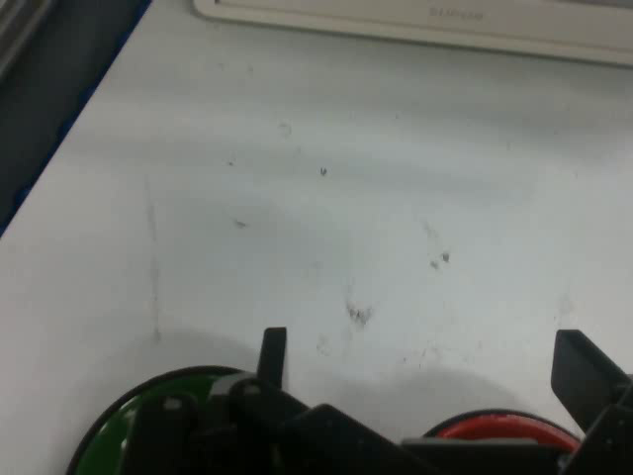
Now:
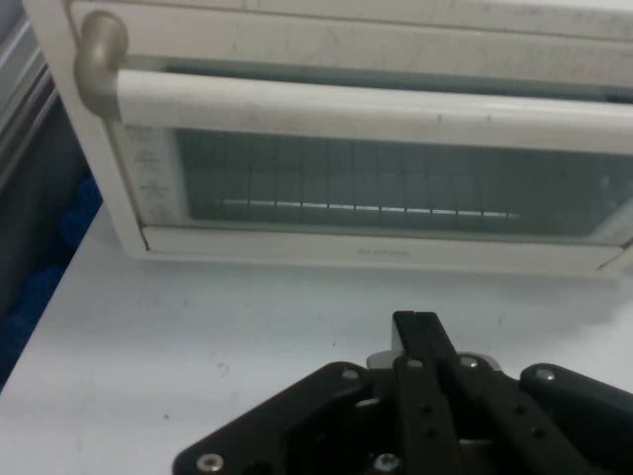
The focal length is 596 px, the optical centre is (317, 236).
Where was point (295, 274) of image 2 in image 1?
[360, 53]
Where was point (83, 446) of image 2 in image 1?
[149, 179]
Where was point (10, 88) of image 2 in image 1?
out of view
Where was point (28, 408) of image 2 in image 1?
[97, 142]
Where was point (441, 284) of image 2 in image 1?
[509, 74]
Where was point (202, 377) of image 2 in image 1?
[264, 133]
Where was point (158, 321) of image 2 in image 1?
[223, 81]
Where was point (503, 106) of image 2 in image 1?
out of view
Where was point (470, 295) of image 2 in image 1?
[538, 85]
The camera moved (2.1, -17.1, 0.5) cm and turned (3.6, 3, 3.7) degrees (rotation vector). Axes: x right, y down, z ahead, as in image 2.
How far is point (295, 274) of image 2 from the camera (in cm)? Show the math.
Same point in image 1: (360, 53)
Lens distortion: small
With the camera's turn undone = (360, 53) rotated by (-3.6, -3, -3.7) degrees = (318, 92)
Shift in y = 92 - 274 = -182 px
Pixels from centre = 92 - 236 = -144 px
Depth = (focal length × move down - pixels from centre × move ahead) / shift = (596 × (-17.1) - (-144) × 0.5) / (-182) = (-10191.6 - (-72)) / (-182) = -10119.6 / (-182) = 55.6 cm
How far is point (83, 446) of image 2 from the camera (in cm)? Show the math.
Same point in image 1: (149, 179)
Lens distortion: small
With the camera's turn undone = (149, 179) rotated by (-3.6, -3, -3.7) degrees = (113, 228)
Shift in y = 228 - 446 = -218 px
Pixels from centre = 228 - 236 = -8 px
Depth = (focal length × move down - pixels from centre × move ahead) / shift = (596 × (-17.1) - (-8) × 0.5) / (-218) = (-10191.6 - (-4)) / (-218) = -10187.6 / (-218) = 46.7 cm
